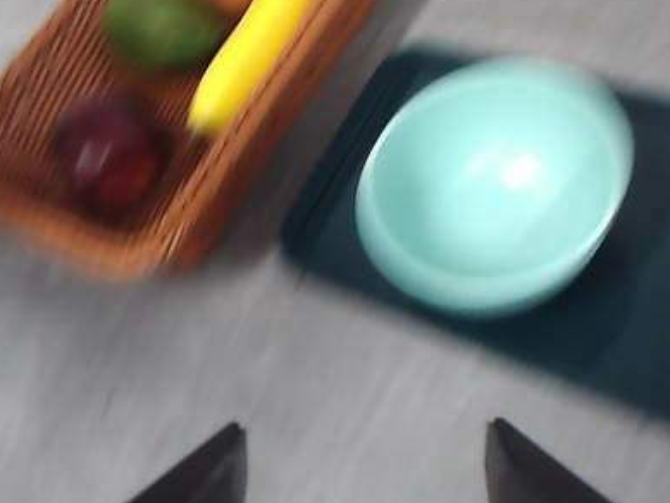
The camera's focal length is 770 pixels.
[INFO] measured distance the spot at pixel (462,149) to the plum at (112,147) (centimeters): 19.8
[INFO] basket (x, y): (19,202)
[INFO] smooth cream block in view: Nope
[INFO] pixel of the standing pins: Standing pins not found
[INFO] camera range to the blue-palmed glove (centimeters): Can't see any blue-palmed glove
